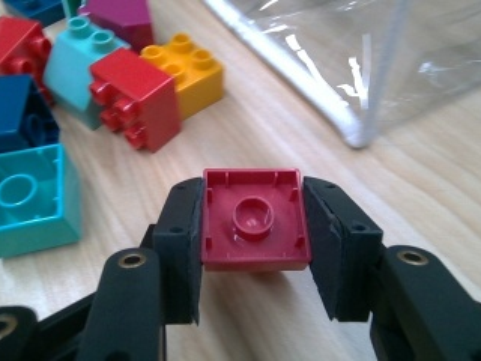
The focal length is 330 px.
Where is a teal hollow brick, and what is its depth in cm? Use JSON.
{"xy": [20, 206], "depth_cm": 10.7}
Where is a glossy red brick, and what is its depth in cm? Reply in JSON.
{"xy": [8, 51], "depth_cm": 13.5}
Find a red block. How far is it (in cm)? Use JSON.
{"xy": [254, 221], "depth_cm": 9.4}
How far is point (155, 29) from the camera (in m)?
0.20
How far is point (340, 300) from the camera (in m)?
0.07
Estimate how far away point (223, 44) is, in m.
0.19
